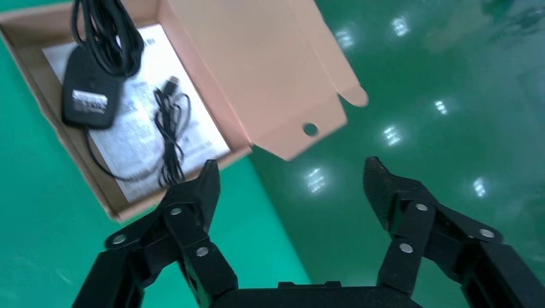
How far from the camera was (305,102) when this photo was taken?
420mm

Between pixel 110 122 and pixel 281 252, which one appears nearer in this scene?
pixel 110 122

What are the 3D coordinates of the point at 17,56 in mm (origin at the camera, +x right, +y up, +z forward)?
(-275, 108, 297)

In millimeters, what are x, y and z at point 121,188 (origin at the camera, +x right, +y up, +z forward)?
(-185, -38, 337)

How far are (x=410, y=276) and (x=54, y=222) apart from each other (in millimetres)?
358

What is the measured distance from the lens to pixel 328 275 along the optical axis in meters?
0.444

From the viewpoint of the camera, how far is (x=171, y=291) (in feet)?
1.104

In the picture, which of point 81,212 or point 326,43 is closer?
point 81,212

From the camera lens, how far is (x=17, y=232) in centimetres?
28.5

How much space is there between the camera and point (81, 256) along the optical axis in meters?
0.305

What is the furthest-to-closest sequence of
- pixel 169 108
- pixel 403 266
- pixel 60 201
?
pixel 169 108 → pixel 60 201 → pixel 403 266

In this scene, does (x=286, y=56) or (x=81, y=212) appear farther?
(x=286, y=56)

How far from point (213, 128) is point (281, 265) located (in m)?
0.224

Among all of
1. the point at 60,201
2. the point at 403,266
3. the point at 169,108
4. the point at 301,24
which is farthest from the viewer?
the point at 301,24

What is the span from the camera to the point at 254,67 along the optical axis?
0.398 m

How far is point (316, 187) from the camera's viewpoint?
0.479 meters

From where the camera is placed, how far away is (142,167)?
1.157 feet

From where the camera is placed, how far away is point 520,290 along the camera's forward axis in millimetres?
75

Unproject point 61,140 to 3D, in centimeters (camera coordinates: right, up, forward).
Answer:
(-21.6, 1.7, 28.2)

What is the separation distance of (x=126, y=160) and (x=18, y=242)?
12.9 centimetres

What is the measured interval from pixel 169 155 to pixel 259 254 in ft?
0.610

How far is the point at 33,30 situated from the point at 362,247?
0.552 metres

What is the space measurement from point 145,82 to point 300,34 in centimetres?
24.4
